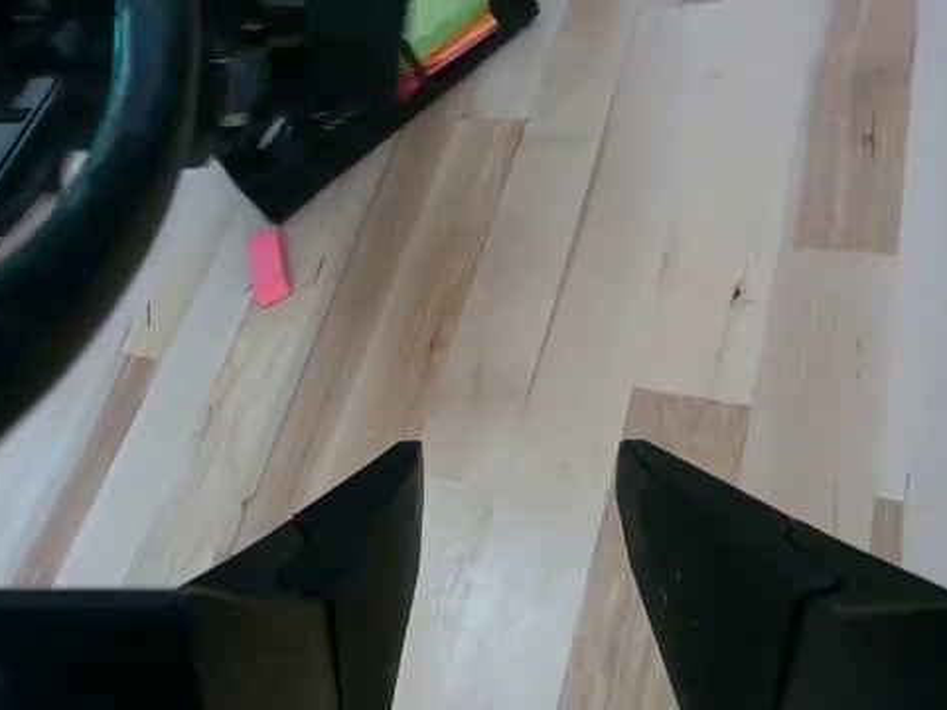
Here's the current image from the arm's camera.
Q: Gripper needs to go left or right to reach the eraser? Reply in plain English.
A: Left, no doubt.
Q: Estimate how much forward motion is left before the fingertips draw level with the eraser. (in cm) Round it. Reply in plain English.
A: 27 cm or so.
